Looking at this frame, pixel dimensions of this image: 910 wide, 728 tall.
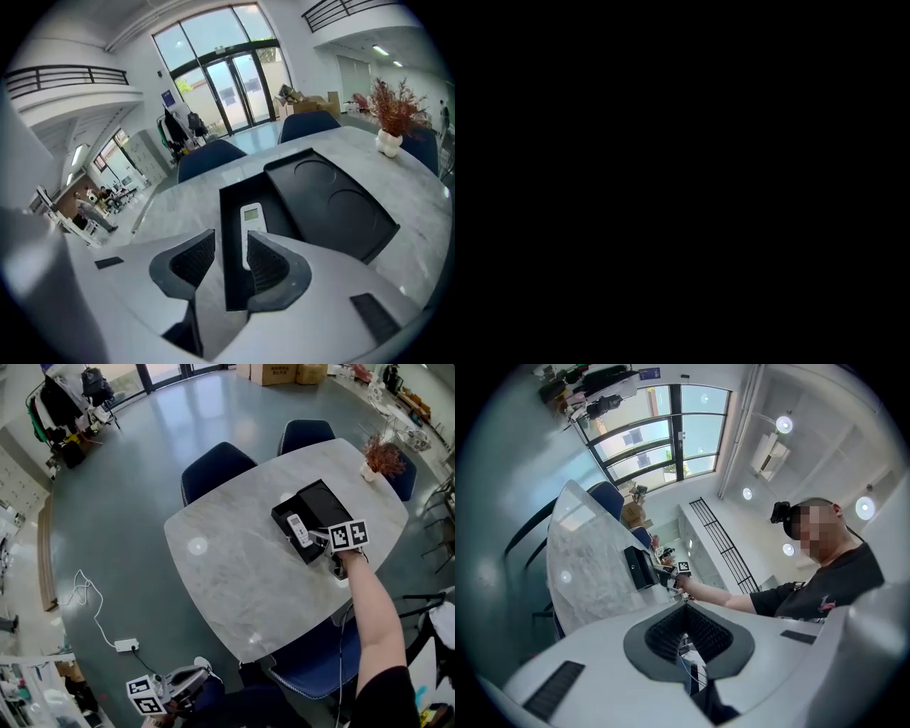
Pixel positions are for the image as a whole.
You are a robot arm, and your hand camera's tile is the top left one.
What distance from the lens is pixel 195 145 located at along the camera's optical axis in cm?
306.1

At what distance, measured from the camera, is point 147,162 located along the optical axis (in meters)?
3.31

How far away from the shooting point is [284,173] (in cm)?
20.0

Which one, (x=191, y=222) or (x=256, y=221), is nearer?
(x=256, y=221)

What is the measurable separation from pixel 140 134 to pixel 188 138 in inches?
73.62

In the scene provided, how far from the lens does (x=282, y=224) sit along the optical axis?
0.19 metres

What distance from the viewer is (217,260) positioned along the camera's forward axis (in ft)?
0.61

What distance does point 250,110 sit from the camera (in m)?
2.98

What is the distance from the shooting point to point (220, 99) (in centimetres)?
280.0

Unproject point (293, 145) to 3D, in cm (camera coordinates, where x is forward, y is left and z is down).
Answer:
(39.0, -26.7, -15.3)

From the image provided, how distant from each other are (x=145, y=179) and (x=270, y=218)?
5.00 metres

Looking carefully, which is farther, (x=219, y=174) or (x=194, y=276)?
(x=219, y=174)

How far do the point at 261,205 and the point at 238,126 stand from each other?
364.8 centimetres

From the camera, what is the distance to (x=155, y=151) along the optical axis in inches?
133.12

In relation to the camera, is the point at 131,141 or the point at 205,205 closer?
the point at 205,205

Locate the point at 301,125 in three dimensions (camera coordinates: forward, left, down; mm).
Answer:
(444, -372, -289)

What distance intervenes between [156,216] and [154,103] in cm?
390.7
